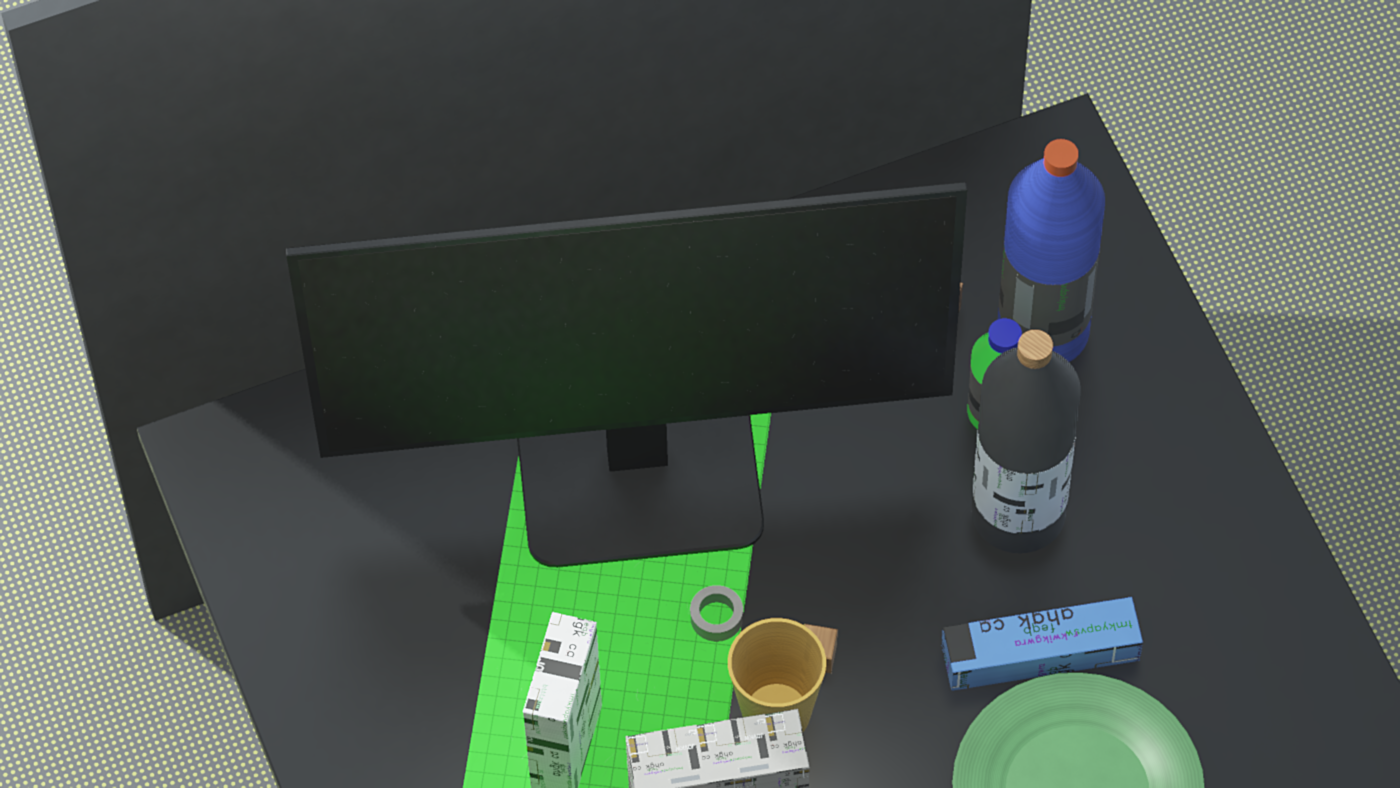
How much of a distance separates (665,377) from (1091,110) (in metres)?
0.611

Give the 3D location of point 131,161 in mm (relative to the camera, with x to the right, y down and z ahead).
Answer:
(-523, -214, 4378)

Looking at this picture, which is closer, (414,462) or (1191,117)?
(414,462)

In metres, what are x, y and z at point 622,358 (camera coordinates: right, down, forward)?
(-0.069, -0.032, 4.229)

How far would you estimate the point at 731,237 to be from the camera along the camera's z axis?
13.347 feet

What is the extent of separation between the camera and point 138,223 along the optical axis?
4470 mm

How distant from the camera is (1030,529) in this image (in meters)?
4.359

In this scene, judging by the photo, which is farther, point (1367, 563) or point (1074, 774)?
point (1367, 563)

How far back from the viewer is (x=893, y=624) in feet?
14.322

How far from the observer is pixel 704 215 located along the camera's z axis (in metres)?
4.033

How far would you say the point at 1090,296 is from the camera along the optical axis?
442.2 centimetres

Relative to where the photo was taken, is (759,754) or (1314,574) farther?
(1314,574)

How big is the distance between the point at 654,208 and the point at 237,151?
1.788 ft

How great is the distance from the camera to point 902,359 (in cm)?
428.5

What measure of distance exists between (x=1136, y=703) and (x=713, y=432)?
476 mm

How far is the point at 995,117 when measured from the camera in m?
4.932

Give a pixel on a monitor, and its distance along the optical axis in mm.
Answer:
[632,351], 4220 mm

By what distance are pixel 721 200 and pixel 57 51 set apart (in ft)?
2.936
